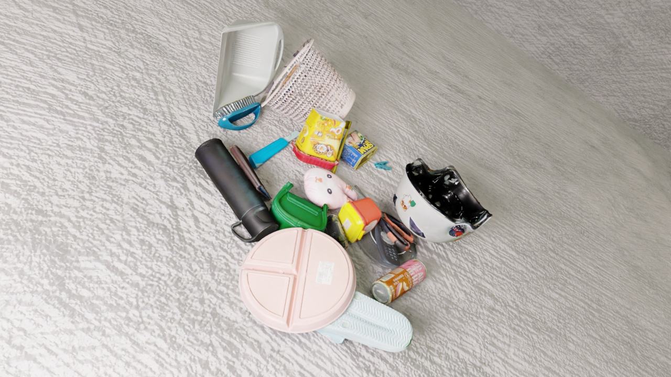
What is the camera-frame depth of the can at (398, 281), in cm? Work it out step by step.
Edges: (373, 297), (423, 264)
True size across the view: about 13.6 cm
Size in the image = sqrt((423 - 373)^2 + (297 - 264)^2) = 60 px
Focal length: about 480 px
Depth = focal length * true size / size in the image = 480 * 13.6 / 60 = 108.8 cm
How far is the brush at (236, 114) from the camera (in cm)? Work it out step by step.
Edges: (217, 123), (260, 106)
True size across the view: about 11.6 cm
Size in the image = sqrt((260 - 217)^2 + (123 - 106)^2) = 46 px
Depth = focal length * true size / size in the image = 480 * 11.6 / 46 = 121.0 cm
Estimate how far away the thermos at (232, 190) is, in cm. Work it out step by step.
Edges: (207, 140), (261, 239)
True size across the view: about 24.0 cm
Size in the image = sqrt((261 - 207)^2 + (239 - 140)^2) = 113 px
Depth = focal length * true size / size in the image = 480 * 24.0 / 113 = 101.9 cm
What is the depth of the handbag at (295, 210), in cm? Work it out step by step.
Edges: (270, 208), (328, 208)
True size across the view: about 12.8 cm
Size in the image = 328 - 270 = 58 px
Depth = focal length * true size / size in the image = 480 * 12.8 / 58 = 105.9 cm
